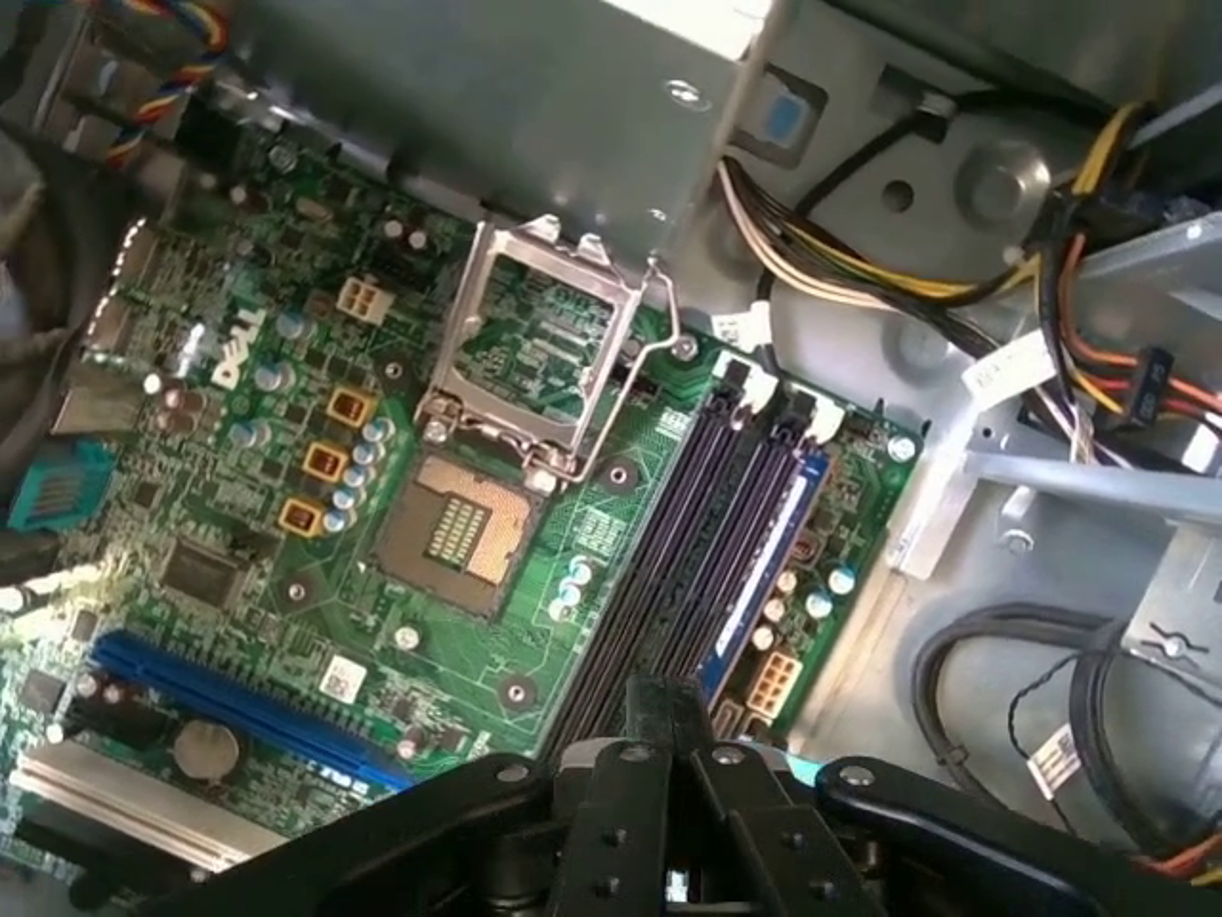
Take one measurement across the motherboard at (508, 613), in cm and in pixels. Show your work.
Physical size ~ 22.6 cm
Opposite edges: (105, 483), (797, 707)
Size in the image = sqrt((797 - 105)**2 + (707 - 483)**2) = 727 px
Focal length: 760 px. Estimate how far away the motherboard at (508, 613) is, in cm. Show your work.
Depth = focal length * physical size / size in the image = 760 * 22.6 / 727 = 23.6 cm
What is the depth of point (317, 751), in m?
0.228
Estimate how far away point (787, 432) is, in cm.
21.3
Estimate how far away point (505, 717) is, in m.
0.236
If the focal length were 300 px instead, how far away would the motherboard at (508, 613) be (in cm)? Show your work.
Depth = focal length * physical size / size in the image = 300 * 22.6 / 727 = 9.3 cm
